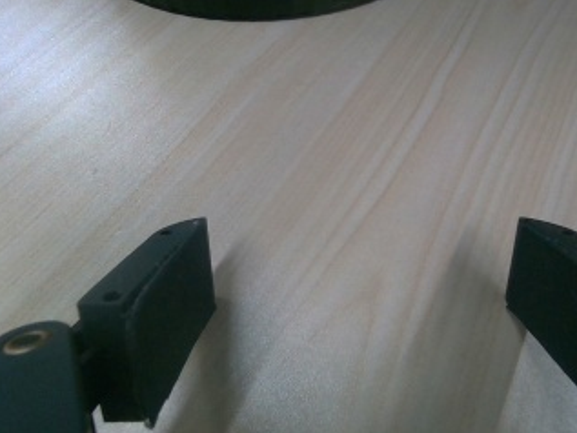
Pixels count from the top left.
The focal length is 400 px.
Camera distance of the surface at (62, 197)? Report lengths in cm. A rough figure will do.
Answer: About 13 centimetres from the camera.
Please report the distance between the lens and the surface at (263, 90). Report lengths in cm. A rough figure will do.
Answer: That's 14 centimetres.
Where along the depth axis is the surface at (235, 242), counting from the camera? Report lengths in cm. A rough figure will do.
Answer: The surface at (235, 242) sits about 12 centimetres away.
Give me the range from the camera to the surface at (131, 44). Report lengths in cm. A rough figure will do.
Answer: The surface at (131, 44) sits about 16 centimetres away.
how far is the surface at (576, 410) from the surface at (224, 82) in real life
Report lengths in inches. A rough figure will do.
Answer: About 6 inches.
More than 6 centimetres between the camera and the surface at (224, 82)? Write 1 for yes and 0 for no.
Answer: 1
